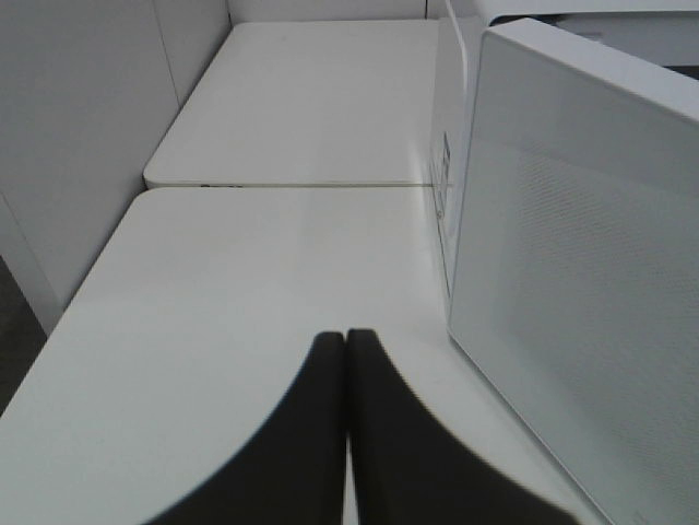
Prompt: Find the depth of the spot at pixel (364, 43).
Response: The camera sees the spot at pixel (364, 43) at a depth of 40.0 in.

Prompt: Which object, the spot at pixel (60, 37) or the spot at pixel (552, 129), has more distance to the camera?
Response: Between the spot at pixel (60, 37) and the spot at pixel (552, 129), the one lying at greater depth is the spot at pixel (60, 37).

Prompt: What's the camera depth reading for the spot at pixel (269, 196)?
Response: The camera sees the spot at pixel (269, 196) at a depth of 24.9 in.

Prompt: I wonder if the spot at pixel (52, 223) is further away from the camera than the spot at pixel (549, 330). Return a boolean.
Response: True

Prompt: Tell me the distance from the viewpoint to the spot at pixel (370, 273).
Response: The image puts the spot at pixel (370, 273) at a depth of 20.3 in.

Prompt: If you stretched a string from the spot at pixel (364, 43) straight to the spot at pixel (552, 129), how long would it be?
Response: The straight-line distance between the spot at pixel (364, 43) and the spot at pixel (552, 129) is 32.1 in.

